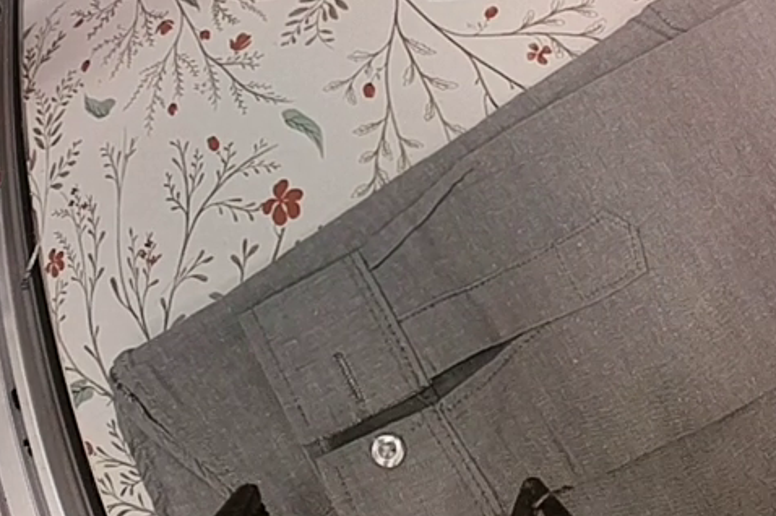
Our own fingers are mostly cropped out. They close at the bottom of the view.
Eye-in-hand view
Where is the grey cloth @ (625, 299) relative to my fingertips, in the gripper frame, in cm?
In the end effector's own frame, reaching the grey cloth @ (625, 299) takes a move of 9.1 centimetres to the right, 2.1 centimetres down and 10.1 centimetres forward.
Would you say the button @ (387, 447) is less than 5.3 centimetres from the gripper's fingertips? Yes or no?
No
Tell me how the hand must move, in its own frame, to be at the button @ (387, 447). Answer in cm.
In the tool frame, the offset from the fingertips to the button @ (387, 447) is 0.1 centimetres to the right, 6.8 centimetres down and 7.7 centimetres forward.
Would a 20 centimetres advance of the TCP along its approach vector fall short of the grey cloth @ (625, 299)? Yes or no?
No
